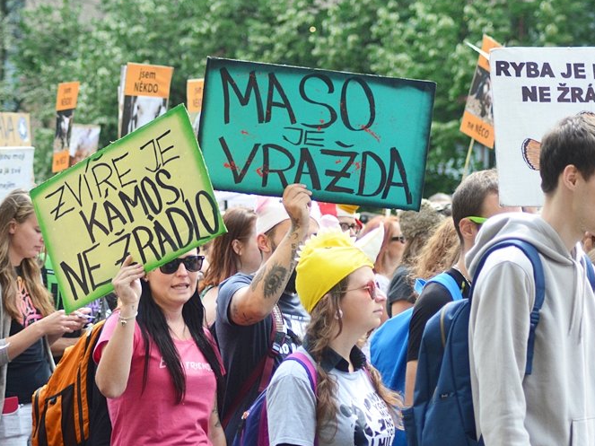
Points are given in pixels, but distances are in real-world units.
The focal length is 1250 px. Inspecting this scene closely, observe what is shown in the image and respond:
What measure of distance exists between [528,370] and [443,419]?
0.94ft

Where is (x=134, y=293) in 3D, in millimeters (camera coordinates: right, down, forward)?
(-564, 245, 4336)

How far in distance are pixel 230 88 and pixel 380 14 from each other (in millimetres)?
20293

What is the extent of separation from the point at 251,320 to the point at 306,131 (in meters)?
0.77

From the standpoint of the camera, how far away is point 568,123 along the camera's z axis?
11.5ft

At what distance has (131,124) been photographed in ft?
40.3

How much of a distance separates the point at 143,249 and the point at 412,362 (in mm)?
1132

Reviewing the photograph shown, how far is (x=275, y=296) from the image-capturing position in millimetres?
4783

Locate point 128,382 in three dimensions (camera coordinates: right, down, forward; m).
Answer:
(-0.61, 0.58, 4.53)

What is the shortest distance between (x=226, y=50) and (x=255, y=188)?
23570 millimetres

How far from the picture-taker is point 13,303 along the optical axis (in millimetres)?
6467

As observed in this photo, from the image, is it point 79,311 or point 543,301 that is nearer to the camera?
point 543,301

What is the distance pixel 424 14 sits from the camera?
23.9 meters

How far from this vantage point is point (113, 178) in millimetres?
4598

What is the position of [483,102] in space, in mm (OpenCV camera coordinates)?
(1575, -1020, 10592)

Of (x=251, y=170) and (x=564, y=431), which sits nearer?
(x=564, y=431)

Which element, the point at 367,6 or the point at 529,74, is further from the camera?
the point at 367,6

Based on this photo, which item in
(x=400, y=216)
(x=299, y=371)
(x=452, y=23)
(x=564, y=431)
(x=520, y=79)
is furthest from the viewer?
(x=452, y=23)

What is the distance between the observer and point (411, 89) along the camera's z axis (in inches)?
193

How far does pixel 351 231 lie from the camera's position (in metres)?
8.21

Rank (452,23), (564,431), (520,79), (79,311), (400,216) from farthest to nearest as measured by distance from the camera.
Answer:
(452,23) → (400,216) → (79,311) → (520,79) → (564,431)

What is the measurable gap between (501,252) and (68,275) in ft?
6.18

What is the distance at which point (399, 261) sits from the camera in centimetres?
833
